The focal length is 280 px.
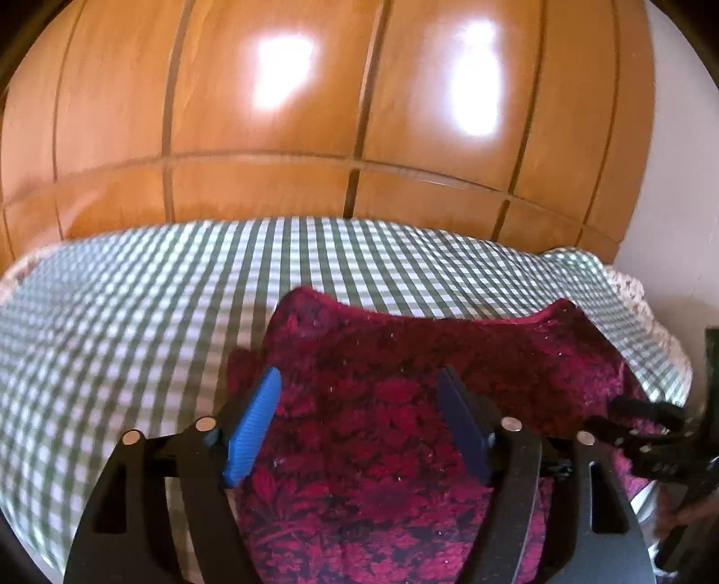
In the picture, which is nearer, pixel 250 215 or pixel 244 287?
pixel 244 287

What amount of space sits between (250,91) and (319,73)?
11.9 centimetres

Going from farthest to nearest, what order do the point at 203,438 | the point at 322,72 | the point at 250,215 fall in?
1. the point at 250,215
2. the point at 322,72
3. the point at 203,438

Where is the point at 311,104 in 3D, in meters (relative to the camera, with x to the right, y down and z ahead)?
(-0.081, -0.331, 0.384)

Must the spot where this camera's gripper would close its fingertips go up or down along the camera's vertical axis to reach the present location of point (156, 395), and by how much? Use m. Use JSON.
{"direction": "down", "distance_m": 0.048}

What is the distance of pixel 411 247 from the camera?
474 millimetres

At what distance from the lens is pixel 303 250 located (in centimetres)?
41.5

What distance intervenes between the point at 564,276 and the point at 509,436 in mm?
639

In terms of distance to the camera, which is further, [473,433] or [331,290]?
[331,290]

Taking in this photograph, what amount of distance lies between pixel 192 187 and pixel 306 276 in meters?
0.31

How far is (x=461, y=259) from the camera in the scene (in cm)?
47.7

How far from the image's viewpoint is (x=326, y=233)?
18.36 inches

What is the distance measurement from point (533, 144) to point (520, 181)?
10.1cm

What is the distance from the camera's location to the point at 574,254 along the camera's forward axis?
61.9 cm

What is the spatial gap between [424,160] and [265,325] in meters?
0.43

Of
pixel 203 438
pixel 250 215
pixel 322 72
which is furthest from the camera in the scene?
pixel 250 215

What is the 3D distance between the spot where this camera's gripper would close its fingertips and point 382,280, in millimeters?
262

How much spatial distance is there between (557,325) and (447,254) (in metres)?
0.25

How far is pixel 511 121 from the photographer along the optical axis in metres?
0.45

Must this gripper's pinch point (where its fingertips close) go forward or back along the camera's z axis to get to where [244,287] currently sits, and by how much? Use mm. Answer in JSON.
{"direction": "forward", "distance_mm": 194}

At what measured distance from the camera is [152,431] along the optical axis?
0.16 m

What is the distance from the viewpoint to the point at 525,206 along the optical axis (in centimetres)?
58.2

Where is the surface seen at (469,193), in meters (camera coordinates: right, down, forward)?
(0.240, -0.232, 0.544)

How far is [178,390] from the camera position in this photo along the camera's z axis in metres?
0.20

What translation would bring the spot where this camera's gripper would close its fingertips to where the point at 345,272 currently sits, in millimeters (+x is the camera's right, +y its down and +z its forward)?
(-19, -73, 256)

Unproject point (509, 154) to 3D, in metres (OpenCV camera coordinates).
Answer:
(0.336, -0.324, 0.496)

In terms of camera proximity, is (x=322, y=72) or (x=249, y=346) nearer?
(x=249, y=346)
